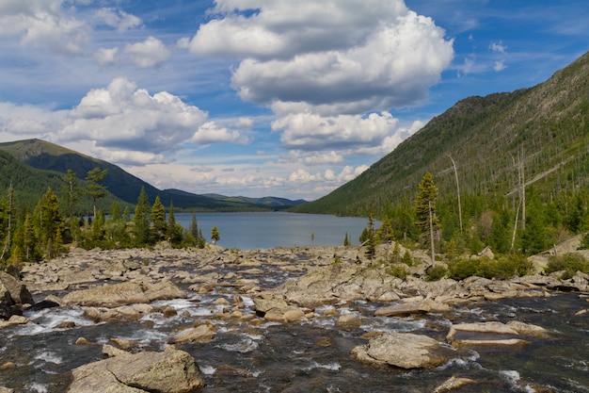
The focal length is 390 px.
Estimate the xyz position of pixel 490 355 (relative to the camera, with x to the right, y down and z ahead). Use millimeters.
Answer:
(11583, 9388, 23297)

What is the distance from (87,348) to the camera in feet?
83.8

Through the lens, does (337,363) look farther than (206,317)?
No

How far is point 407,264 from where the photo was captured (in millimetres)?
65562

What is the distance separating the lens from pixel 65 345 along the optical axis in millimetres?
26312

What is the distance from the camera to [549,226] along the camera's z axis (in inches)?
3118

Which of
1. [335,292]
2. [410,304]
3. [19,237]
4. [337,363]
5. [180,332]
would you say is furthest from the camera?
[19,237]

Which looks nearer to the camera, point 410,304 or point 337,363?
point 337,363

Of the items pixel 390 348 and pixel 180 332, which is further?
pixel 180 332

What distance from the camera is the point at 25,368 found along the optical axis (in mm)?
21953

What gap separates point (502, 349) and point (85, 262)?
243 ft

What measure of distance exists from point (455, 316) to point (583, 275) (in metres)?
23.3

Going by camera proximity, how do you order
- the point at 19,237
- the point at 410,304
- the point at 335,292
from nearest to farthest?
the point at 410,304
the point at 335,292
the point at 19,237

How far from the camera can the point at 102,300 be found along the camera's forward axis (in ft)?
129

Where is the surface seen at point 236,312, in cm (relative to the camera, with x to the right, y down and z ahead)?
(-509, 1018, 3472)

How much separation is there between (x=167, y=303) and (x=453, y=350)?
1082 inches

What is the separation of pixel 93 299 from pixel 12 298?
6706 millimetres

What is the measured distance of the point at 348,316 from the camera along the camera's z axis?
108 ft

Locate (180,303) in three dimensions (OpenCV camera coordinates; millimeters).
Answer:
(-11562, 10848, 39906)

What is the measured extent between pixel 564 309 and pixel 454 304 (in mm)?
8952

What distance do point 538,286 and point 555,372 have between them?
28007mm

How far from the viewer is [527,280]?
46531mm

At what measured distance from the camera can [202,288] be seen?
47906mm
